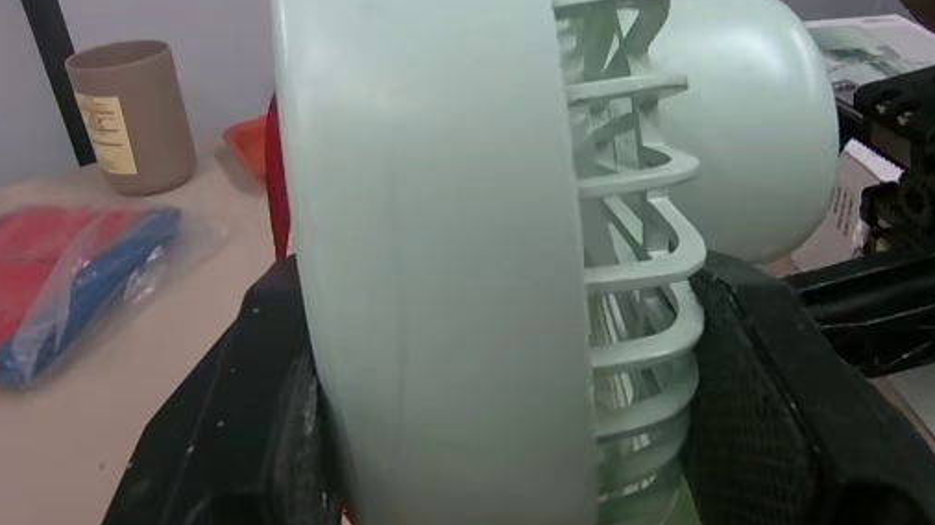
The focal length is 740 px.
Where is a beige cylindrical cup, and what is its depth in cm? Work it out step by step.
Position in the image: (132, 115)
Endpoints: (87, 130), (183, 106)
Apparent size = sqrt((183 - 87)^2 + (130 - 106)^2) = 99 px
Physical size ≈ 6.7 cm
Distance = focal length * physical size / apparent size = 740 * 6.7 / 99 = 50.1 cm
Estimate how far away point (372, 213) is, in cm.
6.3
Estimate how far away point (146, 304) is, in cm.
42.4
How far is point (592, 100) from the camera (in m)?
0.075
